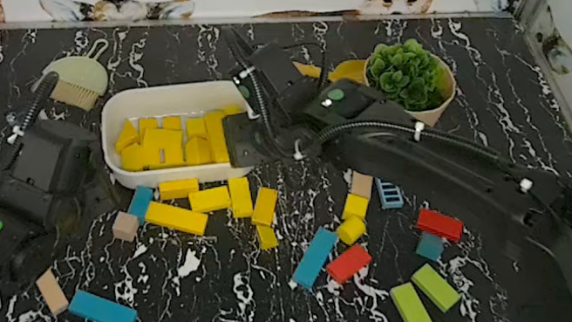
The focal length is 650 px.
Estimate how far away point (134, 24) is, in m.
1.262
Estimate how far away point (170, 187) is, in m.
0.988
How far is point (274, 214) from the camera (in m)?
0.983
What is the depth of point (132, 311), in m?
0.883
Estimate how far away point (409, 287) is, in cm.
89.4
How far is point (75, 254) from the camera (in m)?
0.947
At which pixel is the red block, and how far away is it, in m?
(344, 268), 0.925 m
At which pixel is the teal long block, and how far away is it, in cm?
(108, 312), 88.0 cm
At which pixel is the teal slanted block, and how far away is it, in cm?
(313, 256), 92.9 cm
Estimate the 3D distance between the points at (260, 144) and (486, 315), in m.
0.420
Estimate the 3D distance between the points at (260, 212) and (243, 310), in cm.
14.5
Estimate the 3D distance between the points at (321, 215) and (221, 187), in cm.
15.6
